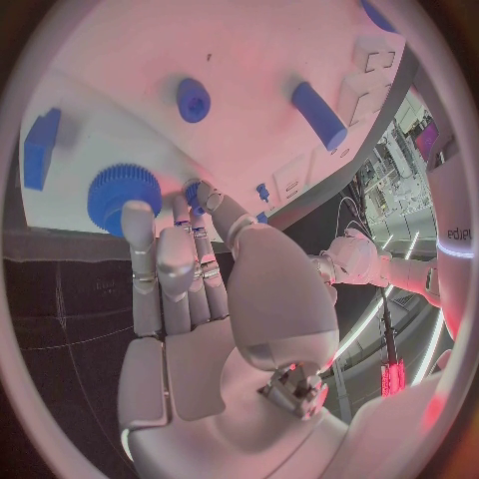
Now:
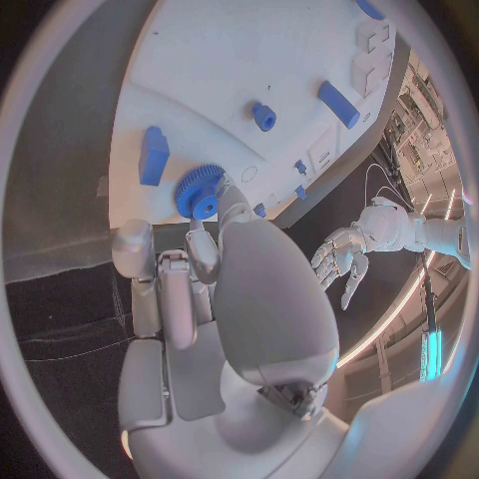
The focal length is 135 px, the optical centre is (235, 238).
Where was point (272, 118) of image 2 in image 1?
[204, 101]
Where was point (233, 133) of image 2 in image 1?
[154, 124]
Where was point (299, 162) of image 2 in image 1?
[262, 186]
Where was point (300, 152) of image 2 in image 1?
[264, 174]
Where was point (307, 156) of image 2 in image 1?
[272, 181]
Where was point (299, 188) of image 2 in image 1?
[261, 214]
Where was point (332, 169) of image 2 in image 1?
[299, 201]
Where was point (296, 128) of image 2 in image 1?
[257, 138]
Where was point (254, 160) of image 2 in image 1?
[197, 171]
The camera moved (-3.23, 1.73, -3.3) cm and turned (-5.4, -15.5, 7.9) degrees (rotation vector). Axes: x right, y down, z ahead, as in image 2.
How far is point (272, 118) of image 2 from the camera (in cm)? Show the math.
Match in image 1: (204, 101)
Lens distortion: too large to triangulate
Depth by eye ≈ 7.4 cm
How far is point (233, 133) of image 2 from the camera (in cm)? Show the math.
Match in image 1: (154, 124)
Lens distortion: too large to triangulate
Depth by eye ≈ 9.3 cm
